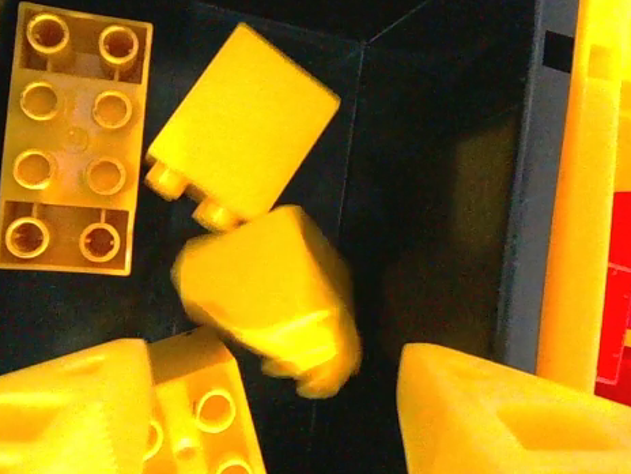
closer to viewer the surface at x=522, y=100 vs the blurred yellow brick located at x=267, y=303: the surface at x=522, y=100
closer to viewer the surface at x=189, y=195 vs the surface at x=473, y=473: the surface at x=473, y=473
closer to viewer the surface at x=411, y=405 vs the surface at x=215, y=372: the surface at x=411, y=405
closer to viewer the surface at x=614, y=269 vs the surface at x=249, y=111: the surface at x=249, y=111
